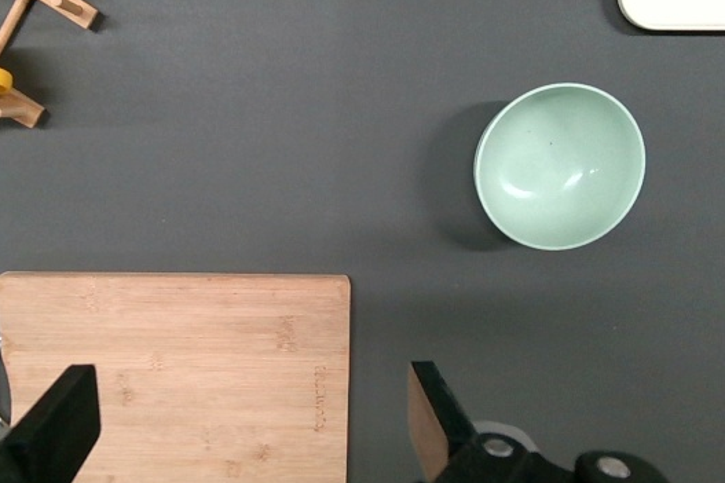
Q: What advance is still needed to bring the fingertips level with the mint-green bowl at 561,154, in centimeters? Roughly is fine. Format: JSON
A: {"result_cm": 31}
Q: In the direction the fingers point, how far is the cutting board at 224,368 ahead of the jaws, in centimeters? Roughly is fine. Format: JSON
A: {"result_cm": 33}
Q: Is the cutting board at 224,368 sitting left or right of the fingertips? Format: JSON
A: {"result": "left"}
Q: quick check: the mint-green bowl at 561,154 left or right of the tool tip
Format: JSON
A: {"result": "right"}
